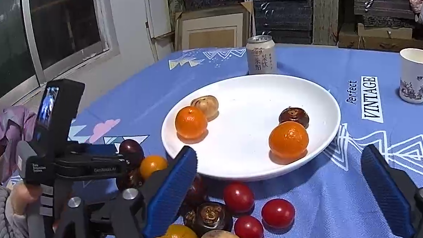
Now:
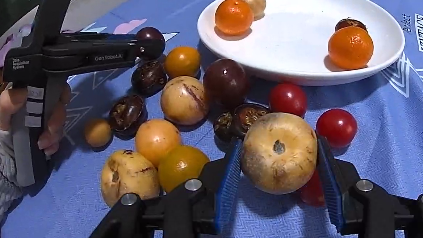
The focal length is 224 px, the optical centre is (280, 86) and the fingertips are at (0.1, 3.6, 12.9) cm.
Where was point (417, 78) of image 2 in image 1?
[354, 151]
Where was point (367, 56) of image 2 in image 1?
[302, 146]
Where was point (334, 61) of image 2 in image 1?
[276, 154]
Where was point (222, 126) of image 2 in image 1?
[189, 221]
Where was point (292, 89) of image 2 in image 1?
[239, 188]
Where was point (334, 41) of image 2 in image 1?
[273, 138]
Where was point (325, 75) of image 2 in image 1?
[266, 173]
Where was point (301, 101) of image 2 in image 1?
[248, 196]
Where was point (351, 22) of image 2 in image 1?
[292, 111]
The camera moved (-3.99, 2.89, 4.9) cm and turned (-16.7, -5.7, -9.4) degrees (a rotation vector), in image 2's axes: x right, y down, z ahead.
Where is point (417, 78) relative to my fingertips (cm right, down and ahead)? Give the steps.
In image 1: (354, 151)
Lens distortion: too large to triangulate
Estimated depth ≈ 20.7 cm
Right of the camera ≈ 14.6 cm
Down from the camera ≈ -0.9 cm
Offset = (right, down, depth) - fingertips = (14.6, -0.9, 20.7) - (0.1, 3.6, 12.9) = (14.5, -4.5, 7.8) cm
Between the fingers? no
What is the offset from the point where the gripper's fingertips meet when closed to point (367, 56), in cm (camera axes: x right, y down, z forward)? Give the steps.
In image 1: (302, 146)
Lens distortion: too large to triangulate
Estimated depth ≈ 20.3 cm
Right of the camera ≈ 8.5 cm
Down from the camera ≈ -2.9 cm
Offset = (right, down, depth) - fingertips = (8.5, -2.9, 20.3) - (0.1, 3.6, 12.9) = (8.4, -6.5, 7.4) cm
Between the fingers? no
